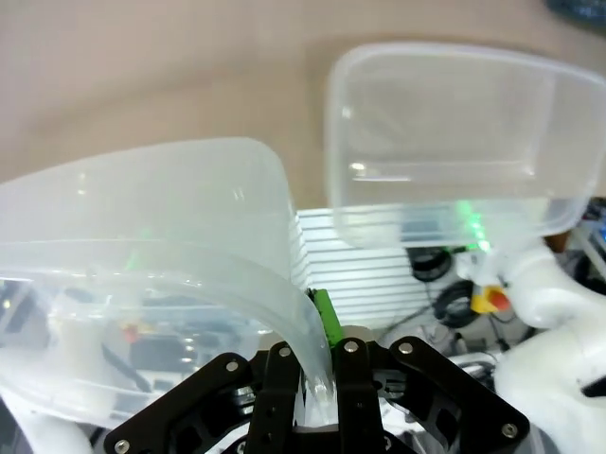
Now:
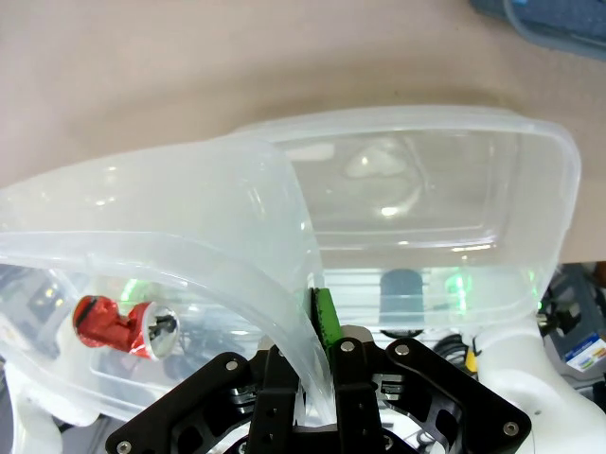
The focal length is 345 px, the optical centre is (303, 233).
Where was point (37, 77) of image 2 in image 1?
out of view
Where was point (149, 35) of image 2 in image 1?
out of view
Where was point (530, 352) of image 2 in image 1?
[556, 271]
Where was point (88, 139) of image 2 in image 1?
[147, 59]
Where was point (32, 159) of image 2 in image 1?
[49, 92]
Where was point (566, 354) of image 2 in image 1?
hidden
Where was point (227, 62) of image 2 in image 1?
out of view
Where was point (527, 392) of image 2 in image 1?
[564, 302]
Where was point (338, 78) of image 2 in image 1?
[442, 24]
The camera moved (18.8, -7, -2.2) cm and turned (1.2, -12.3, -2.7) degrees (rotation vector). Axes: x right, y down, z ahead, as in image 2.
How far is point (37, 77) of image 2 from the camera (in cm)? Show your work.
Match in image 1: out of view, so can't triangulate
Depth by eye ≈ 32.6 cm
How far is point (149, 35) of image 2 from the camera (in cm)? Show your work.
Match in image 1: out of view, so can't triangulate
Depth by eye ≈ 28.4 cm
